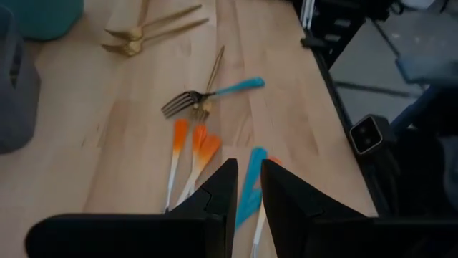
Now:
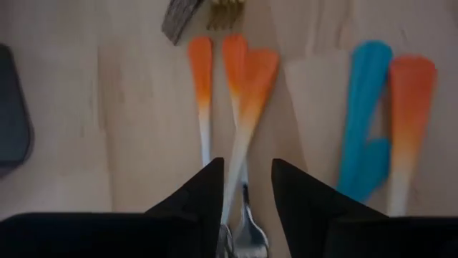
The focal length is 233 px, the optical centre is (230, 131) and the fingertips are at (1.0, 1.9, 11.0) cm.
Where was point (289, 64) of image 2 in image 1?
[224, 146]
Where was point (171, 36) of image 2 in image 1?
[166, 113]
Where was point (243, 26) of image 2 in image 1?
[206, 121]
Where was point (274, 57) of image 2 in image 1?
[219, 141]
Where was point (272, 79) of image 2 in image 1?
[215, 149]
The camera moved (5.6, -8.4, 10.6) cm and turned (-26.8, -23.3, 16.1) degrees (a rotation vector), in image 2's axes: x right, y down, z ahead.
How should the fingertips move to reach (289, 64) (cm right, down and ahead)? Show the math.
In image 1: (224, 146)
Lens distortion: small
With the camera's turn undone = (224, 146) rotated by (26.8, 23.3, -16.1) degrees = (316, 14)
Parallax in y = 14 - 64 = -50 px
Pixels from centre = 14 - 131 = -117 px
Depth = (focal length × move down - pixels from centre × move ahead) / parallax = (233 × (-8.4) - (-117) × 10.6) / (-50) = (-1957.2 - (-1240.2)) / (-50) = -717 / (-50) = 14.3 cm
Right of the camera = (x - centre x) × depth / focal length = (289 - 230) × 14.3 / 233 = 3.6 cm
Down from the camera = (y - centre y) × depth / focal length = (64 - 131) × 14.3 / 233 = -4.1 cm
Offset = (right, down, depth) - fingertips = (3.6, -4.1, 14.3) - (1.0, 1.9, 11.0) = (2.6, -6.0, 3.3) cm
Between the fingers? no
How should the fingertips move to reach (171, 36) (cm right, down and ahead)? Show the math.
In image 1: (166, 113)
Lens distortion: small
With the camera's turn undone = (166, 113) rotated by (26.8, 23.3, -16.1) degrees = (241, 1)
Parallax in x = 241 - 171 = 70 px
Pixels from centre = 241 - 230 = 11 px
Depth = (focal length × move right - pixels from centre × move ahead) / parallax = (233 × 5.6 - 11 × 10.6) / 70 = (1304.8 - 116.6) / 70 = 1188.2 / 70 = 17.0 cm
Right of the camera = (x - centre x) × depth / focal length = (171 - 230) × 17.0 / 233 = -4.3 cm
Down from the camera = (y - centre y) × depth / focal length = (36 - 131) × 17.0 / 233 = -6.9 cm
Offset = (right, down, depth) - fingertips = (-4.3, -6.9, 17.0) - (1.0, 1.9, 11.0) = (-5.3, -8.8, 6.0) cm
Between the fingers? no
